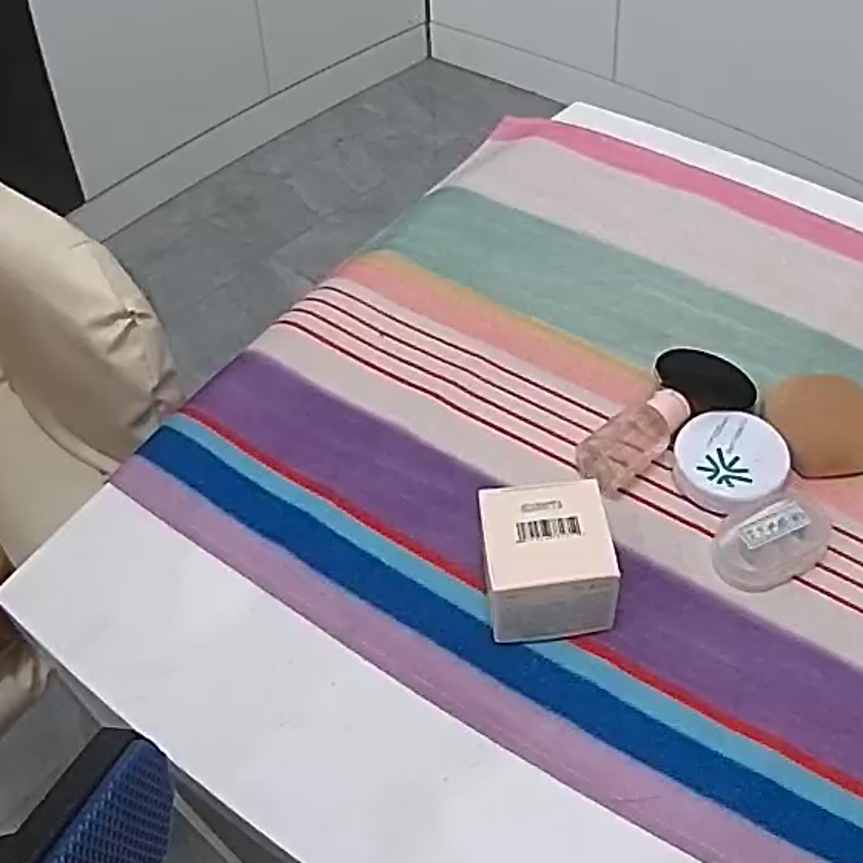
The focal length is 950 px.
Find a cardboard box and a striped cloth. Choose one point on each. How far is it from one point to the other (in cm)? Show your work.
Cardboard box: at (552, 560), depth ≈ 37.9 cm
Striped cloth: at (791, 734), depth ≈ 37.9 cm
Gap across the image ≈ 12.4 cm
Depth gap = 37.9 − 37.9 = 0.0 cm
Straight-line distance = √(gap across the image² + depth gap²) = √(12.4² + 0.0²) = 12.4 cm
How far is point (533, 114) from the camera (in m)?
1.56
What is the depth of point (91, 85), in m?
1.17
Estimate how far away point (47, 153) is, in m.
1.17
